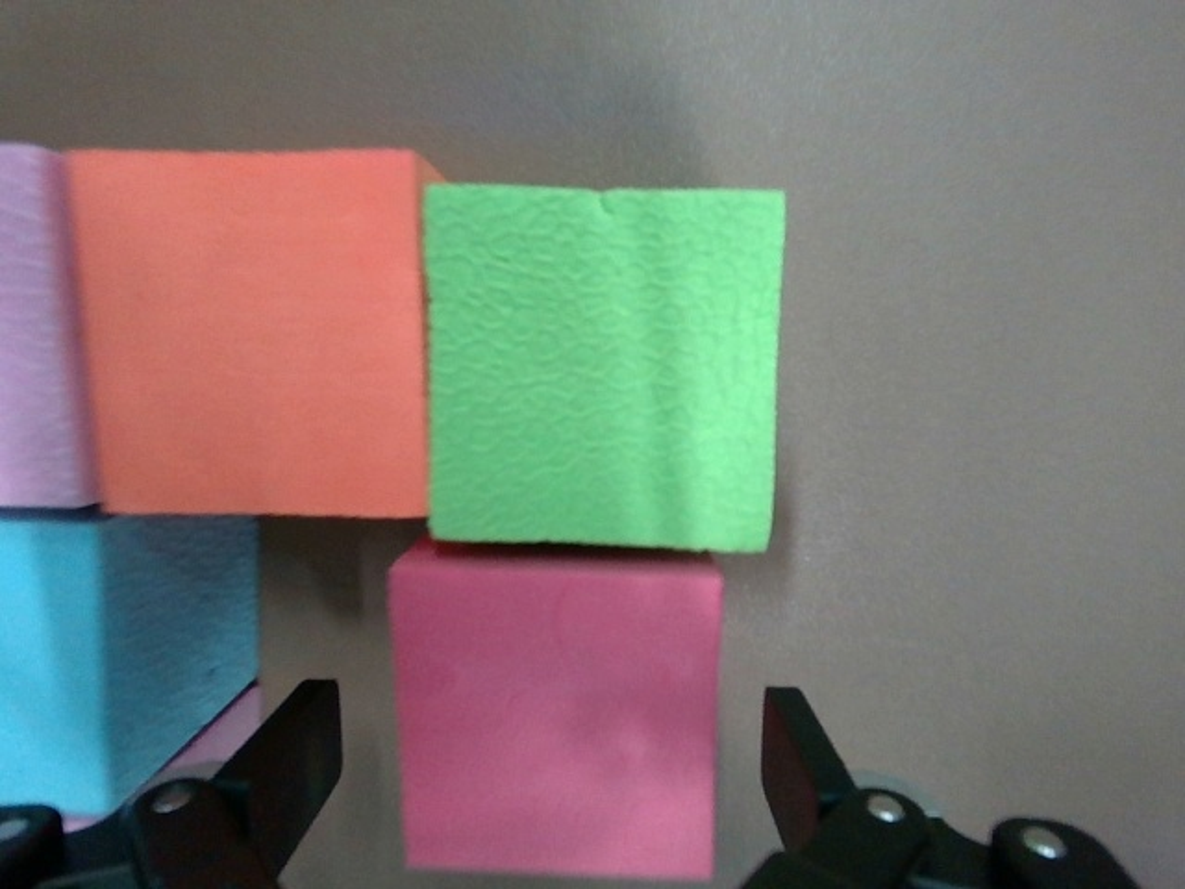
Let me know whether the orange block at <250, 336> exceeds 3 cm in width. yes
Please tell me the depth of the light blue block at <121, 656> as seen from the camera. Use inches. 5.4 in
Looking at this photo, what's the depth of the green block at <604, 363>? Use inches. 4.7 in
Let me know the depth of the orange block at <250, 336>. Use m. 0.119 m
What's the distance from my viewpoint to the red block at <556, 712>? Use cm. 13.0 cm
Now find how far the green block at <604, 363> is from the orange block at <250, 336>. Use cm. 5.9 cm
